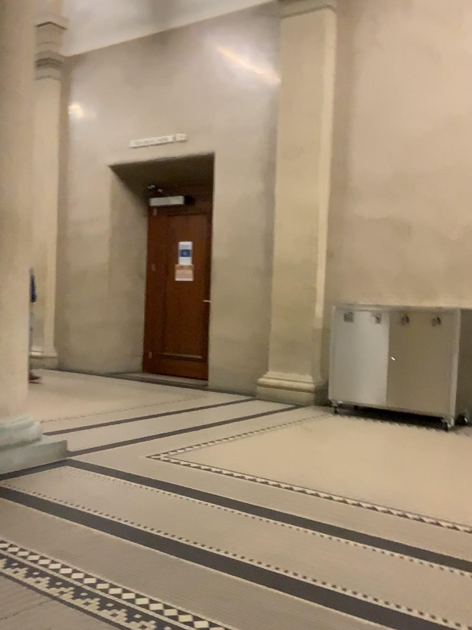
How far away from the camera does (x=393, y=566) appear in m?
2.50

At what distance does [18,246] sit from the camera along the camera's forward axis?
379 cm

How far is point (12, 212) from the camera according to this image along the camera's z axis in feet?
12.3

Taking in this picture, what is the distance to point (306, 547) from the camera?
266 cm

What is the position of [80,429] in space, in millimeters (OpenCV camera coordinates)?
(-1085, 801, 4641)

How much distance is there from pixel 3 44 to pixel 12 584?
2834 mm

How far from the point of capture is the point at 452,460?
14.0ft

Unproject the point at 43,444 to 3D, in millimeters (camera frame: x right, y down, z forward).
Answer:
(-1137, 769, 3928)

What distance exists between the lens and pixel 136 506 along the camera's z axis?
3.08 m

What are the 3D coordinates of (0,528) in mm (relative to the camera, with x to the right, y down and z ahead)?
(-969, 878, 2731)

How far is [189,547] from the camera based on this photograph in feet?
8.55

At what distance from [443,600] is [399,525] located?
30.5 inches

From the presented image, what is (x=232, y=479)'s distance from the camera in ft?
11.9

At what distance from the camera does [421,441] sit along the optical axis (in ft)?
15.7

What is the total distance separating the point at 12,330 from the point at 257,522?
1.83 metres

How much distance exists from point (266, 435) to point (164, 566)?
239cm
